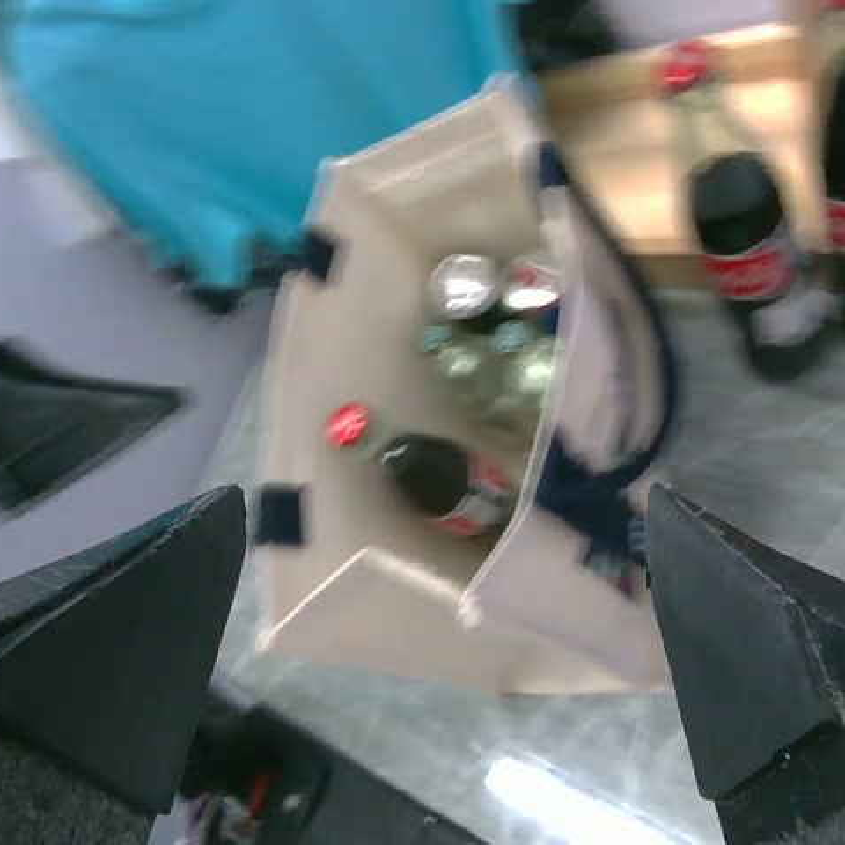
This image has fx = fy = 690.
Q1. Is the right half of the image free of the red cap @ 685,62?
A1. No

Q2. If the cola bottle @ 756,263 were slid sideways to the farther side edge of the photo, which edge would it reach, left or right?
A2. Left

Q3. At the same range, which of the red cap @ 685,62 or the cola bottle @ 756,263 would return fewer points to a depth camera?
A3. The red cap

